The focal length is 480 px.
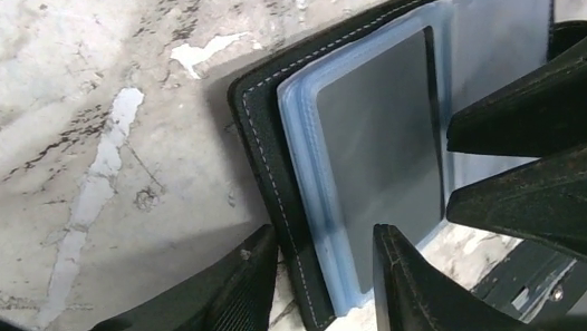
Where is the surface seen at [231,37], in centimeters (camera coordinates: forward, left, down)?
(12.8, 1.6, -3.3)

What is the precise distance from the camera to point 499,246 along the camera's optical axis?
0.840 feet

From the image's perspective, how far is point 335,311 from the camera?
17.5 centimetres

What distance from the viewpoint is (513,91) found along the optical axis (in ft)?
0.498

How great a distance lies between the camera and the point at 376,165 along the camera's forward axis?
0.521ft

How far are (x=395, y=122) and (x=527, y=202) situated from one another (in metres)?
0.049

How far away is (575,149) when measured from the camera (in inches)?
4.89

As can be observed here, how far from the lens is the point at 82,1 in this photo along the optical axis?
0.107m

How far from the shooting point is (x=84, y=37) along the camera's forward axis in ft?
0.358

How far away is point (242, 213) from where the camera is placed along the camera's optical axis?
0.149 meters

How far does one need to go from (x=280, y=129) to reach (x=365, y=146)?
0.106 ft

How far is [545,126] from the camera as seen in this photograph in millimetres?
158

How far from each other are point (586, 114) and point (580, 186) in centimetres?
3.9

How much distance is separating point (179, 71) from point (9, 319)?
71mm

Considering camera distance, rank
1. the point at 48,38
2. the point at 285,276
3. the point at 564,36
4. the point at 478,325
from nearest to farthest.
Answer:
the point at 478,325
the point at 48,38
the point at 285,276
the point at 564,36

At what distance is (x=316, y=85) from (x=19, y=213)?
0.252 ft

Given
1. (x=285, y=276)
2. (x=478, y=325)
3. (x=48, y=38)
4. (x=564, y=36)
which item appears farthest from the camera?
(x=564, y=36)

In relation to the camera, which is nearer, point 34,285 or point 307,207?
point 34,285

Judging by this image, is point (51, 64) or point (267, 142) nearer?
point (51, 64)

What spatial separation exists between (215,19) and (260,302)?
71mm

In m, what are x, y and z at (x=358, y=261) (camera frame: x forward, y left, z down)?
(0.170, -0.024, 0.034)

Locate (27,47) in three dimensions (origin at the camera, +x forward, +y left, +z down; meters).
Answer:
(0.104, 0.053, -0.024)

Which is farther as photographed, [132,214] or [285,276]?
[285,276]
